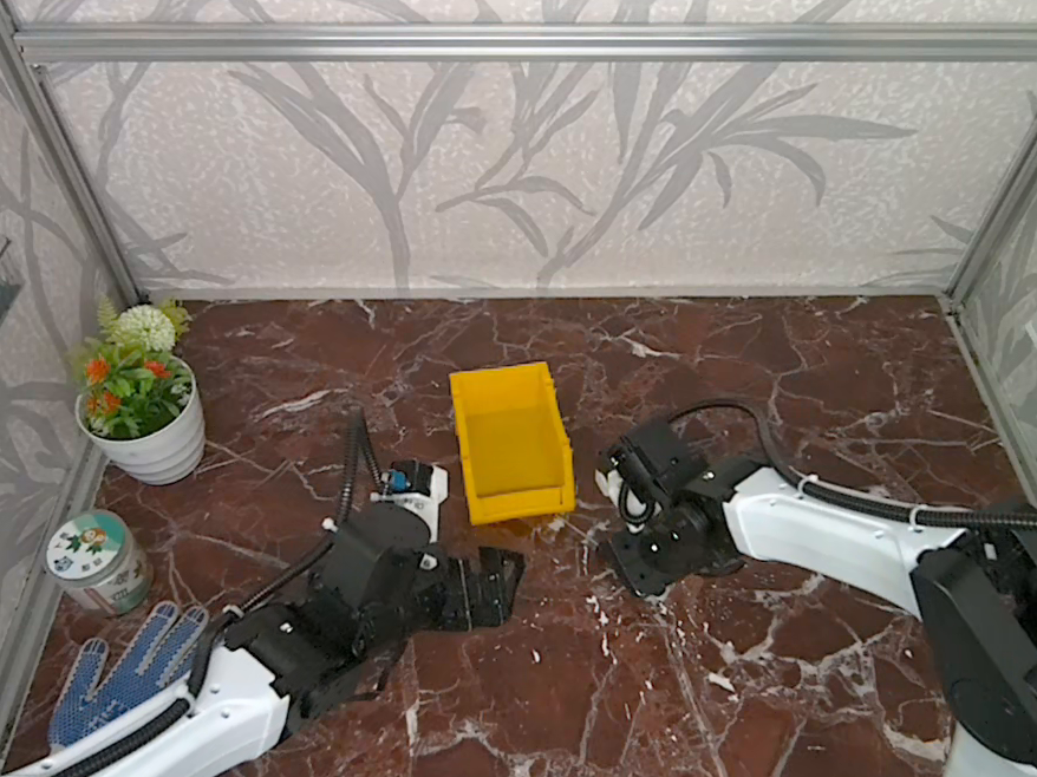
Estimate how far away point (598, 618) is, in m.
0.932
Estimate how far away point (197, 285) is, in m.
1.271
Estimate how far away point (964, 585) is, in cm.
49.2
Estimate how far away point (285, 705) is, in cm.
56.2
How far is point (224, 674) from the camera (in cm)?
56.1
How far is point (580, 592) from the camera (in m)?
0.955
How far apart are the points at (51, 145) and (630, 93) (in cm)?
69.5
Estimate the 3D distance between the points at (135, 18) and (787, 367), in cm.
89.4
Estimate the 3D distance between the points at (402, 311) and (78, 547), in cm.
51.5
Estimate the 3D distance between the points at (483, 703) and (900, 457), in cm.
58.8
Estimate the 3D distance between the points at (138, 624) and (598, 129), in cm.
77.4
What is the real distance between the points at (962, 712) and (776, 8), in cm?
75.0
